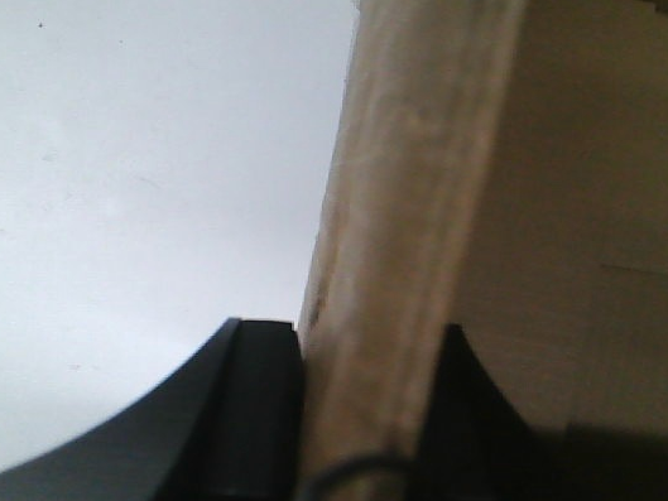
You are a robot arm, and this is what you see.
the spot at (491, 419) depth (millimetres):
87
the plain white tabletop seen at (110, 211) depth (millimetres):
453
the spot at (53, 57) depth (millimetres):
492
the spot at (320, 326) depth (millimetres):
97
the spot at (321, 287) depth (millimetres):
107
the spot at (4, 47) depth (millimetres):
492
